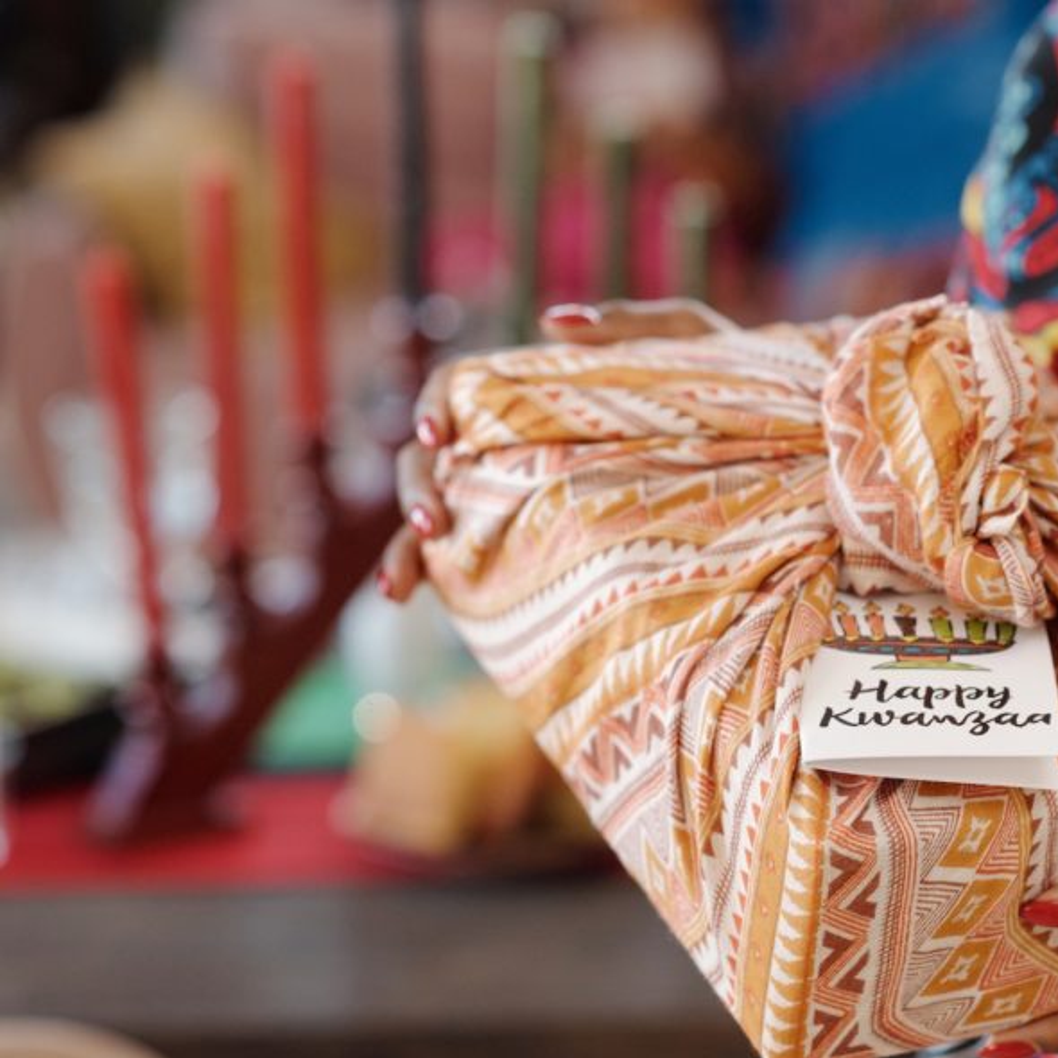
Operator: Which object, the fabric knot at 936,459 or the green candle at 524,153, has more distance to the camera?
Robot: the green candle
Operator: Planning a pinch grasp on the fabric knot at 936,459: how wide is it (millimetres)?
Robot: 71 millimetres
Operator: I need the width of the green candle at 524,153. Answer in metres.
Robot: 0.023 metres
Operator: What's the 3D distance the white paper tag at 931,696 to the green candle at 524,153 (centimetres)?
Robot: 69.0 centimetres
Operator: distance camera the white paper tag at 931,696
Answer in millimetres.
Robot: 890 millimetres
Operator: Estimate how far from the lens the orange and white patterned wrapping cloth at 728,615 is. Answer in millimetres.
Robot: 909 millimetres
